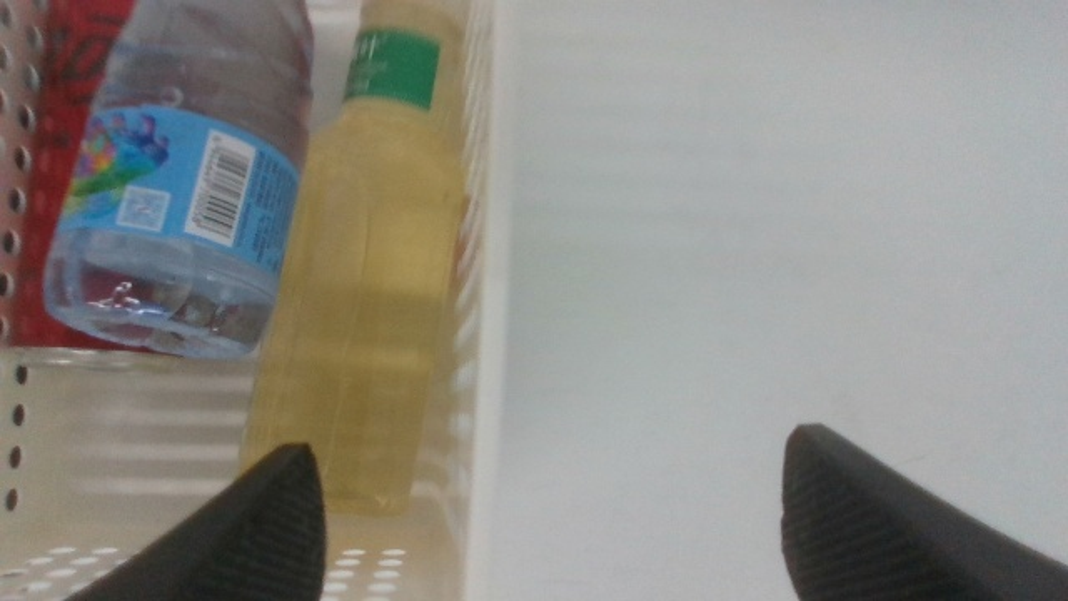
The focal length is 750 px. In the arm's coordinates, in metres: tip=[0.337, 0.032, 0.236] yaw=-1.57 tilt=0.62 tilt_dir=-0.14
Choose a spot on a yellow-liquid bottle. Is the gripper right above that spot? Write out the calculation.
Yellow-liquid bottle: at (359, 284)
Spot straight below the gripper: (506, 484)
Gap right in the image ≈ -0.049 m
Gap up in the image ≈ 0.066 m
Image right, in the arm's axes = (cos(yaw), sin(yaw)) = (cos(-1.57), sin(-1.57)) = (0.001, -1.000)
Image up, in the arm's axes = (-sin(yaw), cos(yaw)) = (1.000, 0.001)
Move = gap right × image right + gap up × image up = -0.049 × (0.001, -1.000) + 0.066 × (1.000, 0.001) = (0.066, 0.049) m
Target = tip + move = (0.337, 0.032) + (0.066, 0.049) = (0.403, 0.081) m
Distance to move = √(0.066² + 0.049²) = 0.082 m
Lined up (within 0.02 m)? 0.082 ≥ 0.02, so no
